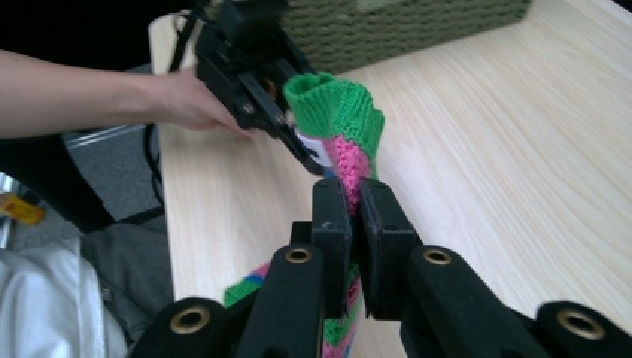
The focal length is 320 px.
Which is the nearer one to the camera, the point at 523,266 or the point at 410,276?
the point at 410,276

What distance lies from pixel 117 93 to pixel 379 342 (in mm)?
312

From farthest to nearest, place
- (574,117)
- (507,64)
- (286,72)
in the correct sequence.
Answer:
(507,64)
(574,117)
(286,72)

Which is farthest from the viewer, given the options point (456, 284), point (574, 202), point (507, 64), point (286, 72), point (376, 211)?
point (507, 64)

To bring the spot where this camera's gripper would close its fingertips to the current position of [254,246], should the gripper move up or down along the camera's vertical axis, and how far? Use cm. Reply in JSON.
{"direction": "down", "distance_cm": 5.3}

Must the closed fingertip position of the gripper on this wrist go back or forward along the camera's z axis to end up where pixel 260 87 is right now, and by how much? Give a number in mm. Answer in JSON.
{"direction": "forward", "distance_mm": 121}

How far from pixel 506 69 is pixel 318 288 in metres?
0.403

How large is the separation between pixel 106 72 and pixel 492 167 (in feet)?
1.229

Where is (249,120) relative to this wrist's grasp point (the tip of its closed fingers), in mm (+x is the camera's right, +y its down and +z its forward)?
(-56, -51, 121)

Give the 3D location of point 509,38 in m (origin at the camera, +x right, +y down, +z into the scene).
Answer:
(0.237, -0.173, 0.391)

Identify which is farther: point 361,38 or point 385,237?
point 361,38

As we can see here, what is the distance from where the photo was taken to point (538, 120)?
1.074ft

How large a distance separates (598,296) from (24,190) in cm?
141.9

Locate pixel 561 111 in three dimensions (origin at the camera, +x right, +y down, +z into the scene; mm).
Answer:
(253, -71, 329)

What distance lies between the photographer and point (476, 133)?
328mm

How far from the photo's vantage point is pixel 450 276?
0.209ft

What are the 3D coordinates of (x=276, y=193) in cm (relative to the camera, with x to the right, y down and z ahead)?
(-3.8, 1.3, 32.1)

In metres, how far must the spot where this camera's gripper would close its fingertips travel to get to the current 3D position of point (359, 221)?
0.018

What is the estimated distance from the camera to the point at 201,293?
278 mm

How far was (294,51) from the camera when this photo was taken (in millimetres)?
256

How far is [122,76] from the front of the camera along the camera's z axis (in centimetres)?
29.7

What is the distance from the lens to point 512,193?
0.957 ft

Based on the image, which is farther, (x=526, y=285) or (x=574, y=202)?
(x=574, y=202)

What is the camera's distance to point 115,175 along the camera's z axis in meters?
1.108

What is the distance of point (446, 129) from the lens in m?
0.335

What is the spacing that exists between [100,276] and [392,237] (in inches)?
16.82

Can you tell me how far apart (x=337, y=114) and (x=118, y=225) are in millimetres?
417
